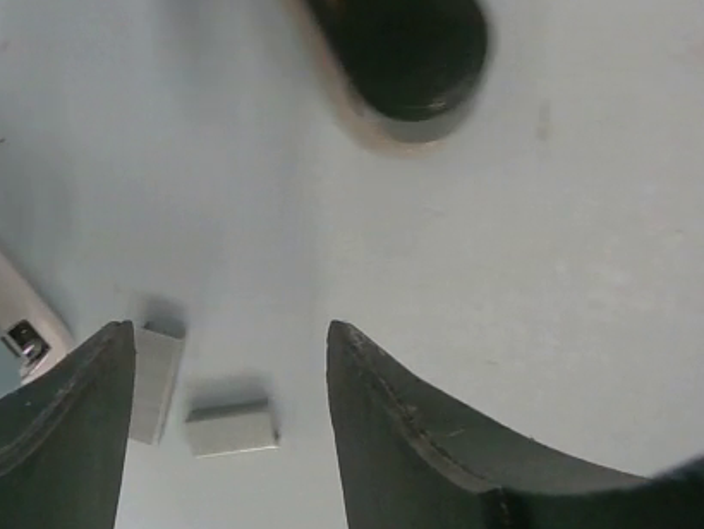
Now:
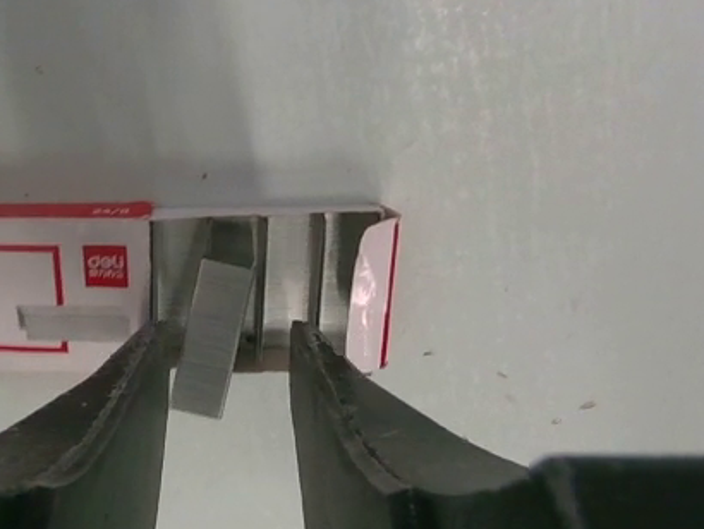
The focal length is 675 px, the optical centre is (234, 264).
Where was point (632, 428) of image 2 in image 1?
out of view
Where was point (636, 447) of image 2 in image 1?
out of view
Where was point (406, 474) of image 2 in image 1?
on the gripper
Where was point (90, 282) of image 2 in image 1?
out of view
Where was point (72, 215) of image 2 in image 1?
out of view
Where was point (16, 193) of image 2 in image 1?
out of view
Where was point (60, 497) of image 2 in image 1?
on the gripper
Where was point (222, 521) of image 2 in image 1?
out of view
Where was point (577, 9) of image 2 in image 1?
out of view
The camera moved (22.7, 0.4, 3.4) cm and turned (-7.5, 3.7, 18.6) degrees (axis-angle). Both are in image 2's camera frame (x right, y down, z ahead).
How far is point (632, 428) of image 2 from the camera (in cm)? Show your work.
In image 1: out of view, so can't triangulate
Depth ≈ 16.8 cm
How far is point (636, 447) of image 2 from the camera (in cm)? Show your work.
In image 1: out of view, so can't triangulate
Depth ≈ 17.0 cm
